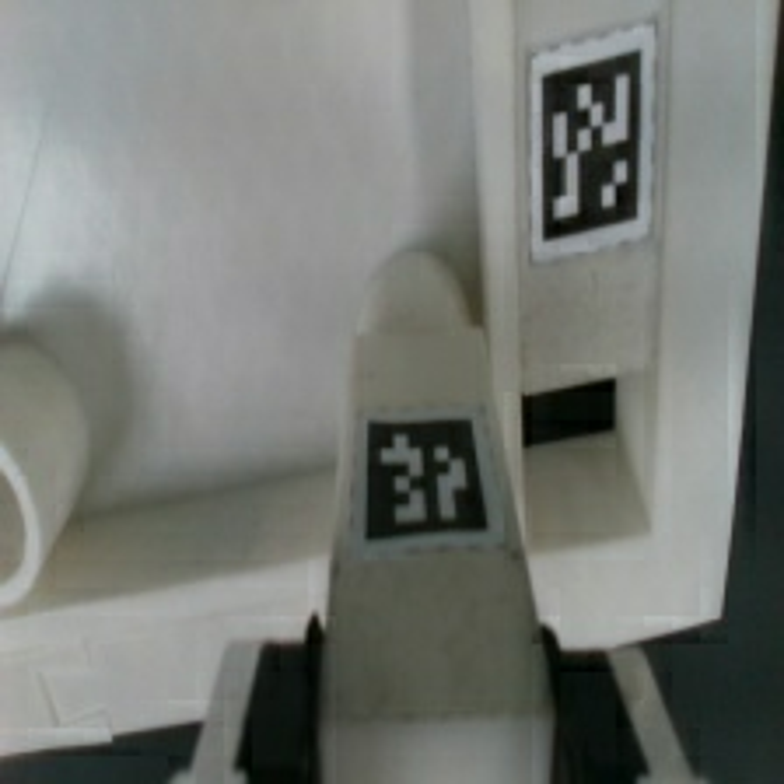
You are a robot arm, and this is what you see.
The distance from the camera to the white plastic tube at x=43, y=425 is 15.1 cm.
